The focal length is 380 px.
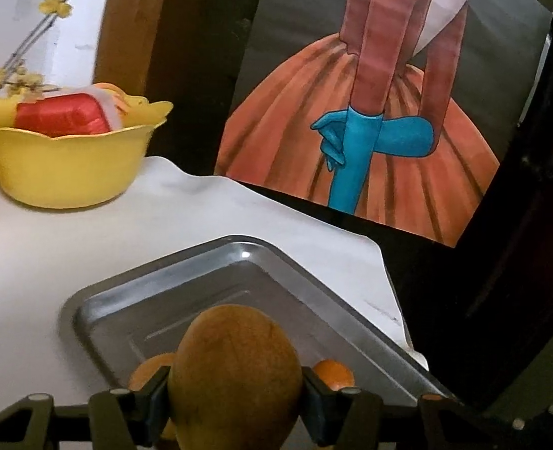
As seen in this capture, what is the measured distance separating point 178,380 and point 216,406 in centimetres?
1.7

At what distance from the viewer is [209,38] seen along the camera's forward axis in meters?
0.62

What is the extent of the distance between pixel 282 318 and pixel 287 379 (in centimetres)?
17.9

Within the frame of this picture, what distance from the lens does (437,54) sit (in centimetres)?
63.7

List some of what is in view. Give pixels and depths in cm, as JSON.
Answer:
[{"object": "mango", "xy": [234, 388], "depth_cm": 10.6}]

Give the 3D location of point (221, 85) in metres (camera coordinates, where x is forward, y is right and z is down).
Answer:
(0.664, -0.096, -0.267)

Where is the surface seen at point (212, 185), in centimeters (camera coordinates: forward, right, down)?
(48.1, -8.3, -5.2)

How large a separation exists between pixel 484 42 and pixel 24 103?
2.637 ft

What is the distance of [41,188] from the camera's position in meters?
0.30

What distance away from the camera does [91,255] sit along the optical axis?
11.67 inches

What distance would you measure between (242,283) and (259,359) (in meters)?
0.20

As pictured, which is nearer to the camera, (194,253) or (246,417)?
(246,417)

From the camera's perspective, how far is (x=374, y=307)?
36.3cm

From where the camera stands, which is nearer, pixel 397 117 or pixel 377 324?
pixel 377 324

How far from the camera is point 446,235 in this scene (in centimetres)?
83.7

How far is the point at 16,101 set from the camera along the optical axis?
345mm

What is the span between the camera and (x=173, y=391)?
11.2cm

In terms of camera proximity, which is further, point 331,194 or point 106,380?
point 331,194
